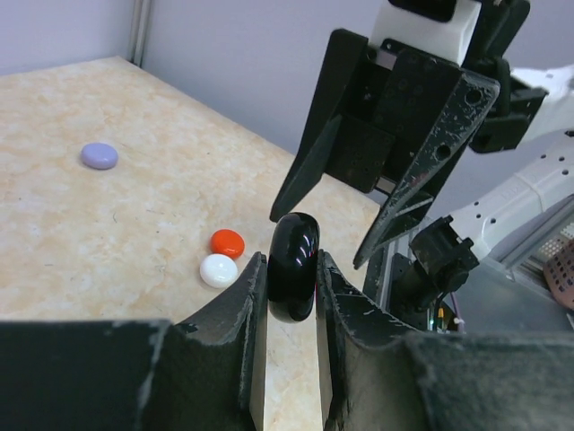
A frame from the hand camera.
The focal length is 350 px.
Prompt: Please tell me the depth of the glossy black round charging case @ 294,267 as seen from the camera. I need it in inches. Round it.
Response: Seen from the camera, the glossy black round charging case @ 294,267 lies at a depth of 5in.

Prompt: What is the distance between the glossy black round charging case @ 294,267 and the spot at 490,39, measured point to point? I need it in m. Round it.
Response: The spot at 490,39 lies at a distance from the glossy black round charging case @ 294,267 of about 0.23m.

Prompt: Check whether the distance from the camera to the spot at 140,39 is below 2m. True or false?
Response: true

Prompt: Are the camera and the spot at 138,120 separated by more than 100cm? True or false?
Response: false

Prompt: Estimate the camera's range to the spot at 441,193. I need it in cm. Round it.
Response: The z-distance from the camera to the spot at 441,193 is 79cm.

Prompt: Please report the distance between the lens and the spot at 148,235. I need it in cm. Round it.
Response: The z-distance from the camera to the spot at 148,235 is 47cm.

